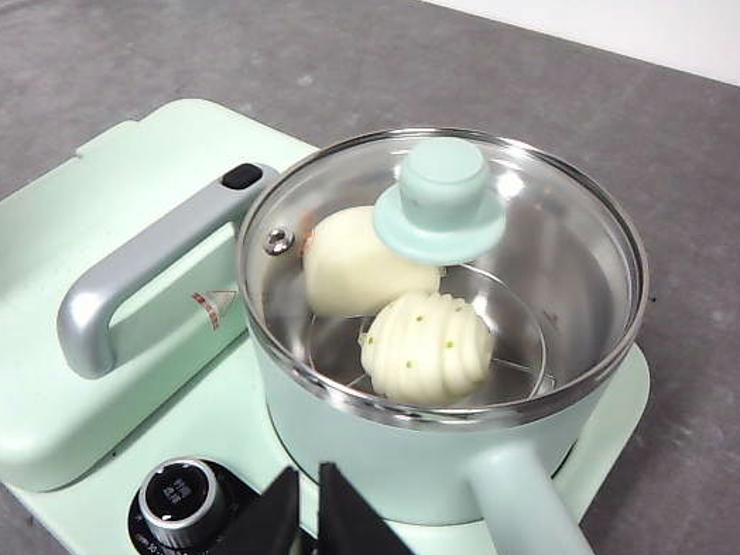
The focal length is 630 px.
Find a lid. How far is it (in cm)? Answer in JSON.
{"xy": [434, 285], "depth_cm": 29.0}
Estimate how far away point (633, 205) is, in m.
0.473
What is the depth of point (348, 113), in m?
0.578
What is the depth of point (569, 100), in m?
0.565
